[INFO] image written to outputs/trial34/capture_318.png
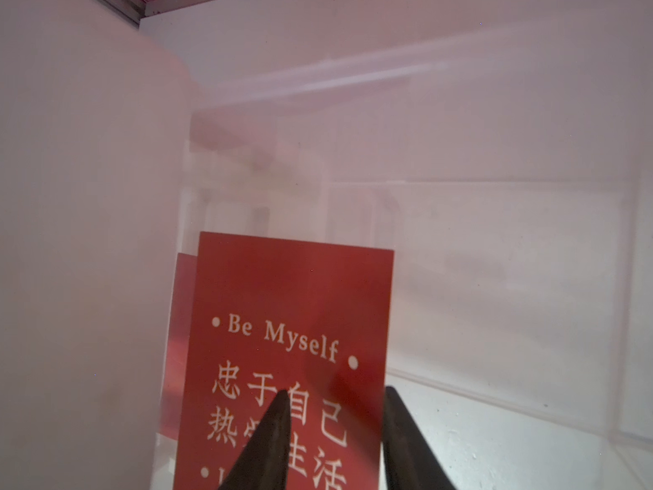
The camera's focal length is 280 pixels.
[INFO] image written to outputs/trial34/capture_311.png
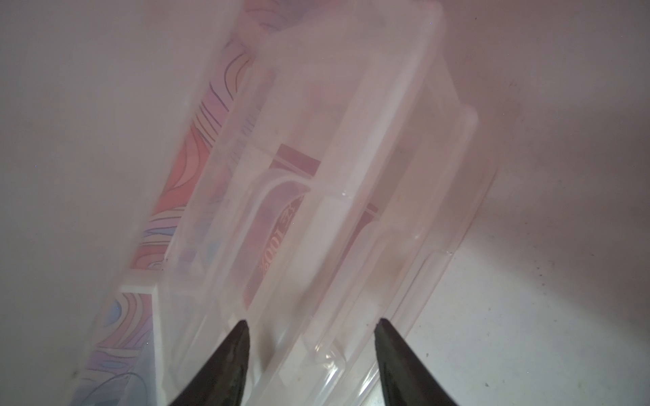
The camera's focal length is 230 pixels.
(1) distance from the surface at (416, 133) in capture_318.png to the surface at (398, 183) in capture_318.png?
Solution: I get 4.1 cm.
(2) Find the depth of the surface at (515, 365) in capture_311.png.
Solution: Looks like 14.0 cm.
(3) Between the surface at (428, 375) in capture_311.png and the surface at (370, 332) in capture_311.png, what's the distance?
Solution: They're about 9.1 cm apart.
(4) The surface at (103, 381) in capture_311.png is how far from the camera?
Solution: Its depth is about 58.3 cm.
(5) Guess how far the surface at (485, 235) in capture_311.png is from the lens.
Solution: Roughly 16.8 cm from the viewpoint.
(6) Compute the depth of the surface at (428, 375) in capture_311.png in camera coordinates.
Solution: Its depth is about 6.5 cm.
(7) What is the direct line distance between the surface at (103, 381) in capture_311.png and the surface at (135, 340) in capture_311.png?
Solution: 12.0 cm or so.
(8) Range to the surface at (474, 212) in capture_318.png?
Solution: Somewhere near 20.9 cm.
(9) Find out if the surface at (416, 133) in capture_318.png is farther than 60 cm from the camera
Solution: No
